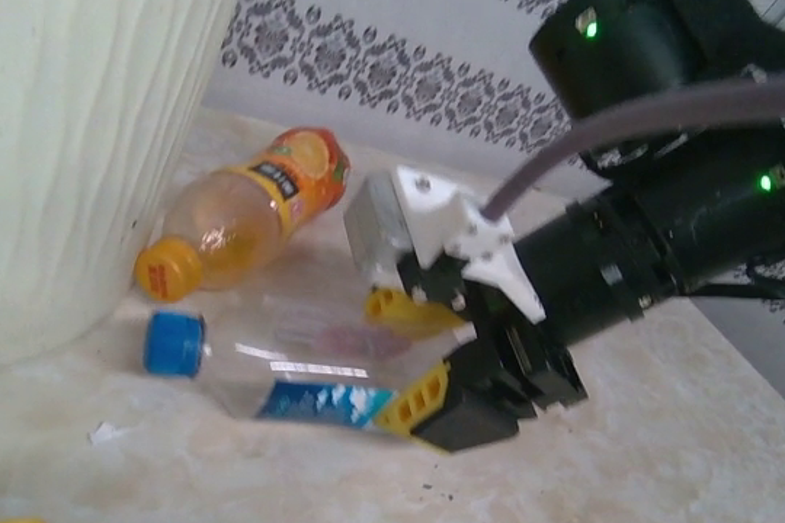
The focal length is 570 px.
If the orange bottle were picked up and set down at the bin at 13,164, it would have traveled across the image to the left.
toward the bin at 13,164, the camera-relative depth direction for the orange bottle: closer
